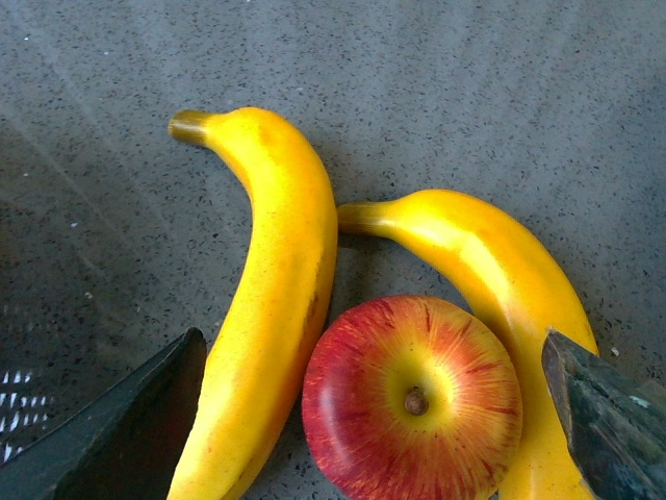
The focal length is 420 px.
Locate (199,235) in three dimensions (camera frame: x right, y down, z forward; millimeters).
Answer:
(-69, -10, 215)

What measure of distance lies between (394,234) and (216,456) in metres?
0.120

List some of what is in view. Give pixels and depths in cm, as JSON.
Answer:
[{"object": "red apple", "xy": [413, 398], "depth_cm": 12.3}]

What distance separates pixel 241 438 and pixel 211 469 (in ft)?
0.045

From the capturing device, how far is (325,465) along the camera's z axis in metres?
0.123

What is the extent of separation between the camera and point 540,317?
0.525ft

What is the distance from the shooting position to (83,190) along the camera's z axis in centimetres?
22.6

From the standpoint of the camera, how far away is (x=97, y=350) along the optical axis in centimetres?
18.9

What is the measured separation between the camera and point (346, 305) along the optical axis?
0.201 meters

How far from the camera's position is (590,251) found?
0.705 ft

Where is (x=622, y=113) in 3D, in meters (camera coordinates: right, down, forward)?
(0.181, -0.089, 0.257)

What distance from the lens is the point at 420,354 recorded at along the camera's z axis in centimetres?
12.8

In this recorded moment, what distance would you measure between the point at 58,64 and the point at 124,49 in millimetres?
42

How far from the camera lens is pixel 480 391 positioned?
12.2 centimetres

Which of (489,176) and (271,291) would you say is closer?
(271,291)

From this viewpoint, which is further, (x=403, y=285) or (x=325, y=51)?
(x=325, y=51)

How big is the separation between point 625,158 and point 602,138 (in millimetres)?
18

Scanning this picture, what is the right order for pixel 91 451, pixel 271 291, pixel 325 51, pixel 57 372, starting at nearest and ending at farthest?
pixel 91 451 < pixel 271 291 < pixel 57 372 < pixel 325 51
